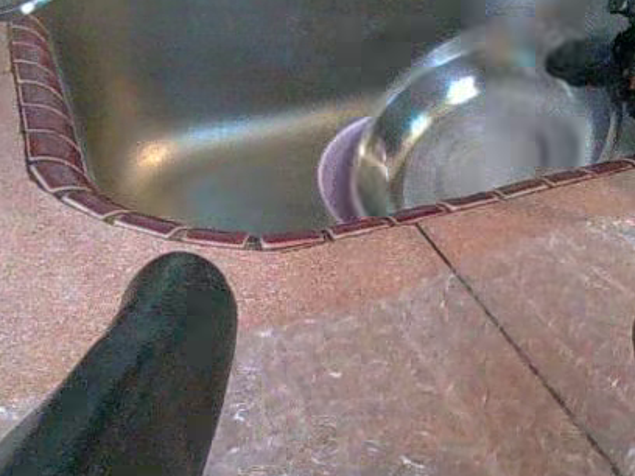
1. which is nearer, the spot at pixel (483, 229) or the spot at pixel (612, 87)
spot at pixel (483, 229)
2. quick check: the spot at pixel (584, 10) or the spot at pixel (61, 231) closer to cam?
spot at pixel (61, 231)
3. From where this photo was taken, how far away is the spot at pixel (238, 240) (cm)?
18.2
